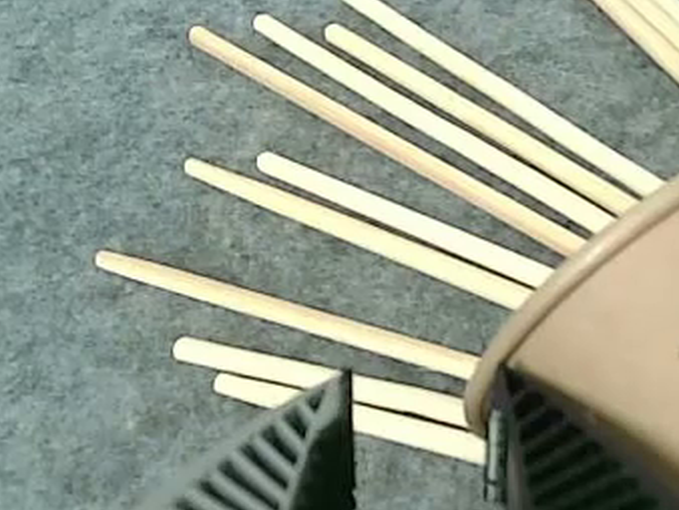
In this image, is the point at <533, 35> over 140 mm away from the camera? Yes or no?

Yes.

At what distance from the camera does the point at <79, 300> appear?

224 mm.

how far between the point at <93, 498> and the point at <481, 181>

109 mm.

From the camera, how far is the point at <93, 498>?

197 mm.

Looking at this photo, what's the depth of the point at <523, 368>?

119 mm.

